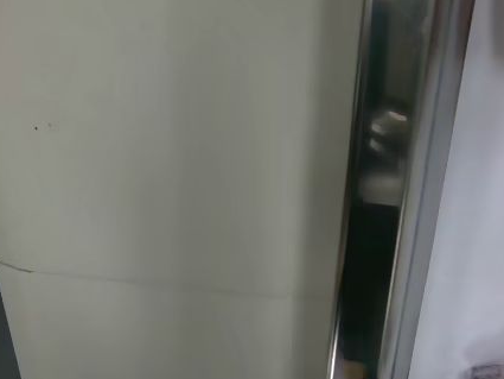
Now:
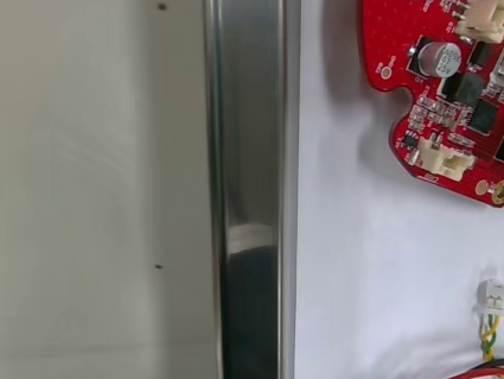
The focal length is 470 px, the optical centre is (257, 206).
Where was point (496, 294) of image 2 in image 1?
out of view
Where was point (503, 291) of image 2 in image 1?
out of view
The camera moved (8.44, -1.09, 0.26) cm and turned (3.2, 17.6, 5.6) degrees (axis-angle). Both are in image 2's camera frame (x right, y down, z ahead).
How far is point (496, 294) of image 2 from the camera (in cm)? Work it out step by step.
In image 1: out of view, so can't triangulate
Depth by eye ≈ 14.3 cm
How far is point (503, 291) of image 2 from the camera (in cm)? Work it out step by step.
In image 1: out of view, so can't triangulate
Depth by eye ≈ 14.3 cm
